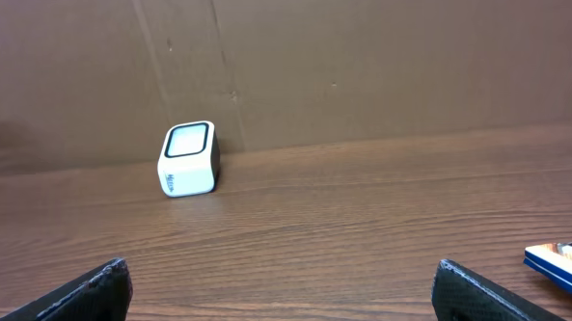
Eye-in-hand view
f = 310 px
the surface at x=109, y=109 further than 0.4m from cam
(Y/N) Y
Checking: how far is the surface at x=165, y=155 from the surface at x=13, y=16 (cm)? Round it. roughly 42cm
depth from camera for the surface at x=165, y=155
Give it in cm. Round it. Looks like 52cm.
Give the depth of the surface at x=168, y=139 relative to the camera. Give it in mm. I'd estimate 548mm.
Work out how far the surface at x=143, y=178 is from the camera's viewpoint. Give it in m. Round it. About 0.61m.
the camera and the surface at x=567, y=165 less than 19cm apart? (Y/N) N
